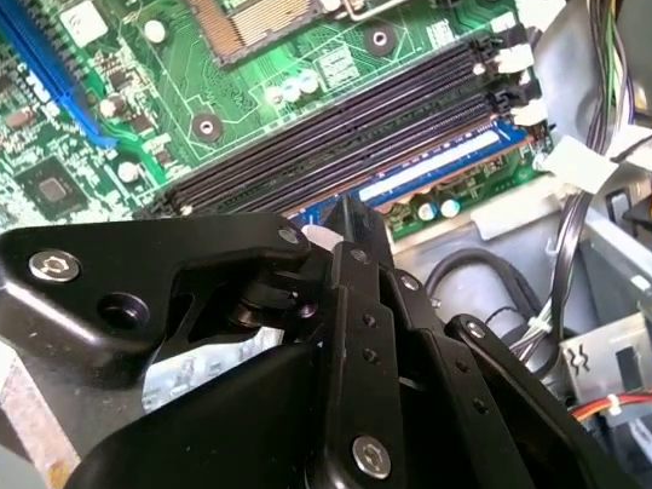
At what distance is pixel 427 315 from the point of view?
4.56 inches

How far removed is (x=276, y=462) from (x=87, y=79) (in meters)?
0.171

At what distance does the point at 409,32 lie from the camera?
0.176 meters

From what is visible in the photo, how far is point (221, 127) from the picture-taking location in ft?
0.626

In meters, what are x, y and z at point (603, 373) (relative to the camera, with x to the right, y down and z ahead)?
(0.117, 0.055, 0.199)

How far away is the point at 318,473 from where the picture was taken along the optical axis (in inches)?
2.41

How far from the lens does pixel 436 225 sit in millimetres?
223

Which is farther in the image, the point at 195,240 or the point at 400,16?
the point at 400,16

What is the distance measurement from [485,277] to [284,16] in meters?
0.155

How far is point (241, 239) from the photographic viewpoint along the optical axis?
0.102 meters

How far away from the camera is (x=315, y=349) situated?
89 mm

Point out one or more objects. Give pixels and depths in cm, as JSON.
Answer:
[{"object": "white end latches", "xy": [511, 58], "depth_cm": 16.5}]

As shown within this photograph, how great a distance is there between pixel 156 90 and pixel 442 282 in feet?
0.519

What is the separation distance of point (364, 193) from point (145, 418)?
0.133 m

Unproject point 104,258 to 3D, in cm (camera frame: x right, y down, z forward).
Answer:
(-3.5, 0.2, 7.6)

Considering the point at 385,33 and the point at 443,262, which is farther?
the point at 443,262

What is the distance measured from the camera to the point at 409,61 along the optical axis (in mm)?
181

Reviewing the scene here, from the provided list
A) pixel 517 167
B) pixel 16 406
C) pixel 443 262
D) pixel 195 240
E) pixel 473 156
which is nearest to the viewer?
pixel 16 406
